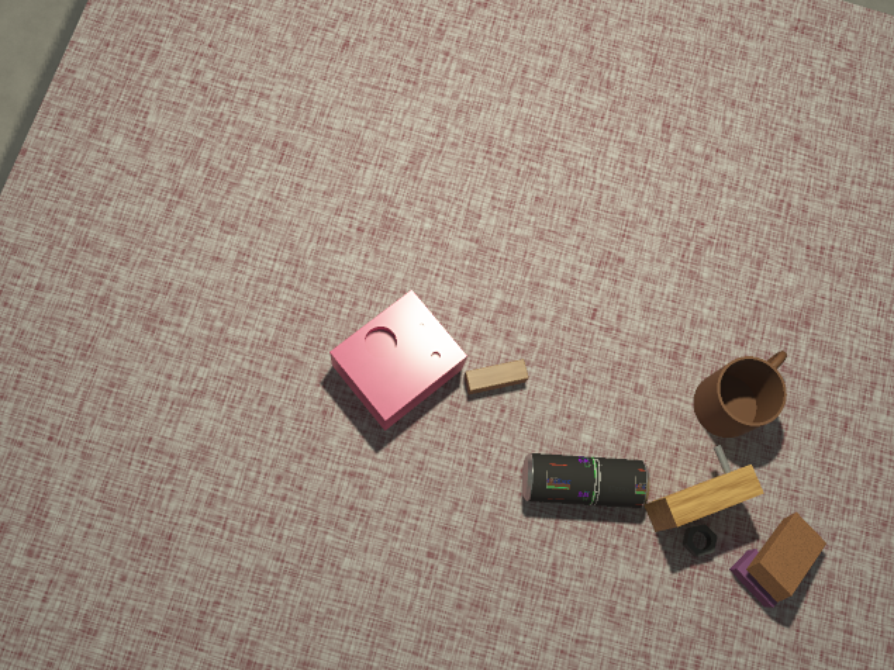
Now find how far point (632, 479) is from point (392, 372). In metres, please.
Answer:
0.29 meters
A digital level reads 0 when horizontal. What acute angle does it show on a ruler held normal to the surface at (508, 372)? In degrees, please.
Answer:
90 deg
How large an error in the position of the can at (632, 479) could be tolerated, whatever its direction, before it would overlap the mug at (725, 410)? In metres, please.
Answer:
0.09 meters
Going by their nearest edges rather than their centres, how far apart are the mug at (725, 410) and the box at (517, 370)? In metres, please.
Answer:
0.20 meters
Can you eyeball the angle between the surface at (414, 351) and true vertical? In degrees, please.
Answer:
90 deg
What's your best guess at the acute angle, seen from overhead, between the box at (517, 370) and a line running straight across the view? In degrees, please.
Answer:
13 deg
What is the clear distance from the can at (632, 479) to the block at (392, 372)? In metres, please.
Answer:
0.12 meters
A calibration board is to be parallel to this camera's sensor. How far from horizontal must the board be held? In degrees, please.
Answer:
15 deg
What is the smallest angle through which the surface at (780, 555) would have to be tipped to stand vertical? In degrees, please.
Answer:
66 deg
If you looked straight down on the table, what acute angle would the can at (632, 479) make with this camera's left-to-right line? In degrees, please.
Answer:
3 deg
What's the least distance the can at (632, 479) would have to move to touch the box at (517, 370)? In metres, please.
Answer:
0.08 meters
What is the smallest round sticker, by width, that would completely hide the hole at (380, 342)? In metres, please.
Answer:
0.04 meters
